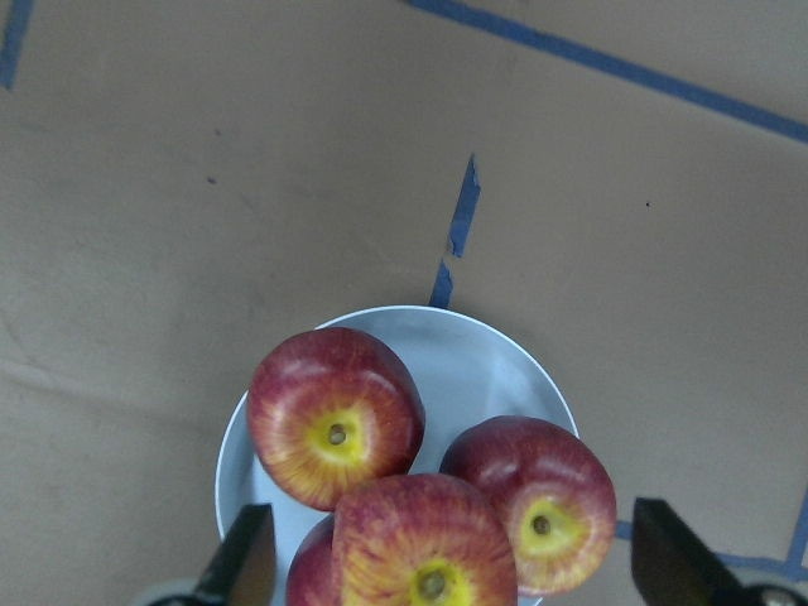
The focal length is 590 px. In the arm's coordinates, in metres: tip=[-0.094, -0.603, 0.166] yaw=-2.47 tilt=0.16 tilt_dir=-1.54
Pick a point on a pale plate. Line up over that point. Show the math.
Pale plate: at (472, 375)
Where the gripper would land: (433, 479)
Gap right in the picture ~ 0.035 m
Gap up in the picture ~ 0.025 m
Picture right, in the arm's axes = (cos(yaw), sin(yaw)) = (cos(-2.47), sin(-2.47)) = (-0.783, -0.622)
Picture up, in the arm's axes = (-sin(yaw), cos(yaw)) = (0.622, -0.783)
Move = gap right * picture right + gap up * picture up = 0.035 * (-0.783, -0.622) + 0.025 * (0.622, -0.783) = (-0.012, -0.041) m
Goal = tip + move = (-0.094, -0.603) + (-0.012, -0.041) = (-0.106, -0.644) m
Distance to move = sqrt((-0.012)**2 + (-0.041)**2) = 0.043 m
Lined up already (within 0.02 m)? 0.043 >= 0.02, so no
